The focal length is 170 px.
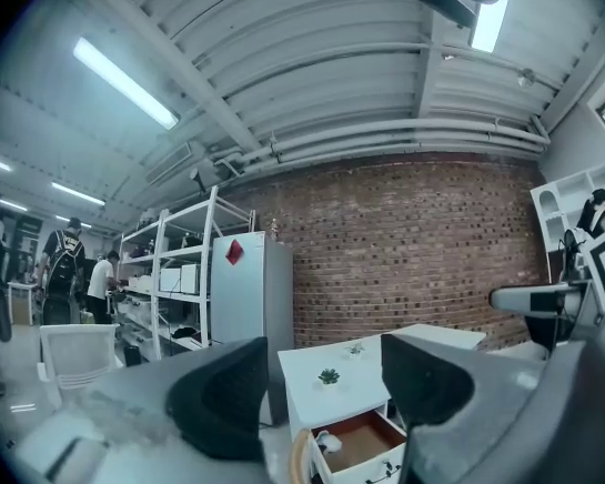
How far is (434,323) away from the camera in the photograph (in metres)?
1.063

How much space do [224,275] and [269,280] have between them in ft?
1.117

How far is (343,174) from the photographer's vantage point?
5.440ft

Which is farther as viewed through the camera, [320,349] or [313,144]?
[313,144]

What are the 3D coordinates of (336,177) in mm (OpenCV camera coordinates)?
(351, -687, 1679)

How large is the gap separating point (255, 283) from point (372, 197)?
4.186 ft

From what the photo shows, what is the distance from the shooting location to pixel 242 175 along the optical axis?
76.36 inches

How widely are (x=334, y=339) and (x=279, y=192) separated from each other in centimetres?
163.0

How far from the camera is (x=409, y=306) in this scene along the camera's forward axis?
1179mm

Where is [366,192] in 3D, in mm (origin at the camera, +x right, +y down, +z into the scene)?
(618, -488, 1528)

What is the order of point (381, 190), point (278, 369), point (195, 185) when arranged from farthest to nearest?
point (195, 185)
point (381, 190)
point (278, 369)

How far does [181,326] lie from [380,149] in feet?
9.100

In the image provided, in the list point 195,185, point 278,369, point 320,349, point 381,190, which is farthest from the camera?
point 195,185

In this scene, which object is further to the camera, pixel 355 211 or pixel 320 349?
pixel 355 211

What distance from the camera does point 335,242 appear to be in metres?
1.534

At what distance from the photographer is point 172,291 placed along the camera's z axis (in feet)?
4.610

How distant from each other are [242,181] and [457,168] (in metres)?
2.540

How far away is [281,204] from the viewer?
1.842 m

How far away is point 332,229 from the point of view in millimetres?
1572

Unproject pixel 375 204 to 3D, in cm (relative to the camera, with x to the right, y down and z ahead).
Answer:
(68.3, -35.7, 147.0)

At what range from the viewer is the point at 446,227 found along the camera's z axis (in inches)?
46.75

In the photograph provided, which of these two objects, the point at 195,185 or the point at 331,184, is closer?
the point at 331,184

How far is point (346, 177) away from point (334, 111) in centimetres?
70.9
